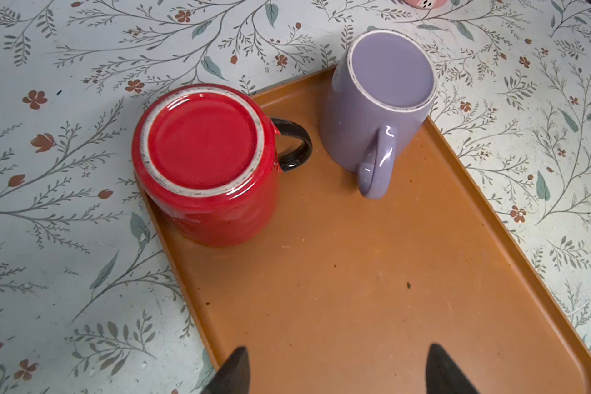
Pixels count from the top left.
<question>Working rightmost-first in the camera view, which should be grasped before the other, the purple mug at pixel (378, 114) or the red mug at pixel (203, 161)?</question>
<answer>The purple mug.</answer>
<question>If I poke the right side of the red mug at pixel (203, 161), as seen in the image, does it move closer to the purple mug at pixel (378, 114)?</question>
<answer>No.</answer>
